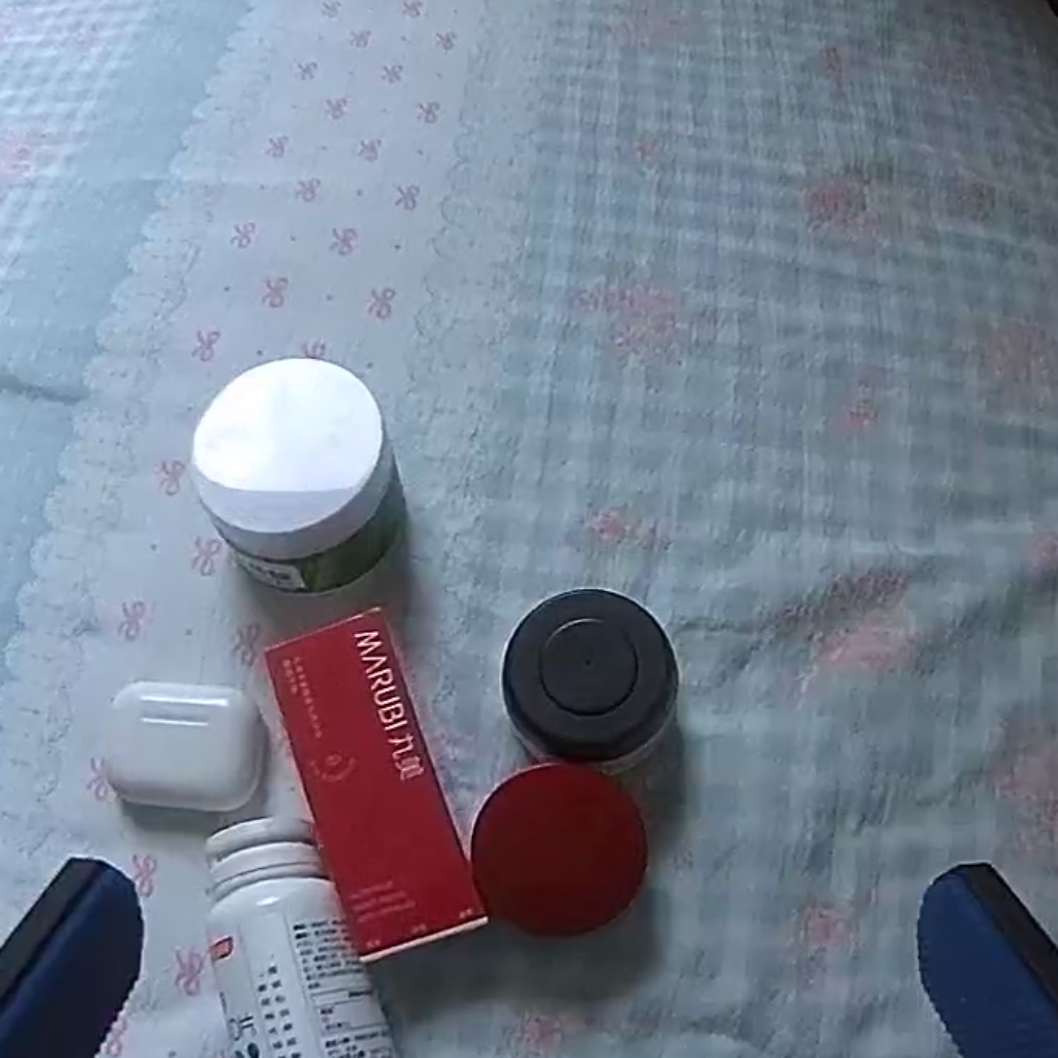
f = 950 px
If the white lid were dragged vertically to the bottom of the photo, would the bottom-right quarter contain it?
no

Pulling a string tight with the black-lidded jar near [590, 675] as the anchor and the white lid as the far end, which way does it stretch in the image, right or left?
left

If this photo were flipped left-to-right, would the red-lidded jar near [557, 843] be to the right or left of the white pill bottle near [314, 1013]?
left

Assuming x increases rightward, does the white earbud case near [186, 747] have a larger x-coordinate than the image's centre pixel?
no

